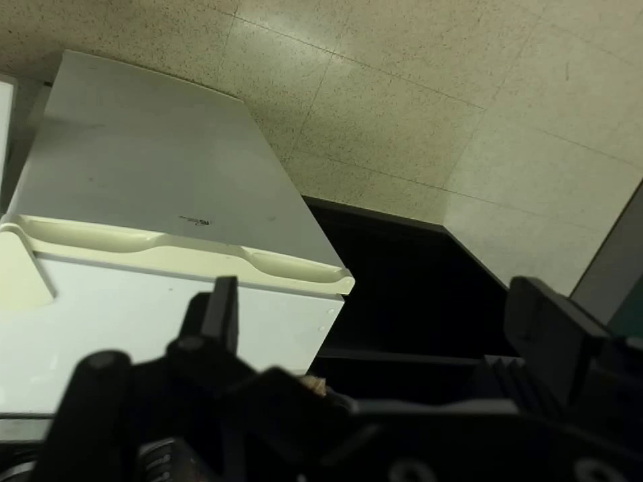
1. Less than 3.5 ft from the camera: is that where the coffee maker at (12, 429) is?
Yes.
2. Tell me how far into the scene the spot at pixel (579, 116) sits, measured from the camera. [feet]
About 5.5 ft from the camera.
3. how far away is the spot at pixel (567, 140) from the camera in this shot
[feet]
The spot at pixel (567, 140) sits about 5.6 ft away.
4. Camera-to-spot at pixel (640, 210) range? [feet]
It's about 6.5 ft away.
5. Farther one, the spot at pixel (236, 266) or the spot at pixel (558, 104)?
It would be the spot at pixel (558, 104).
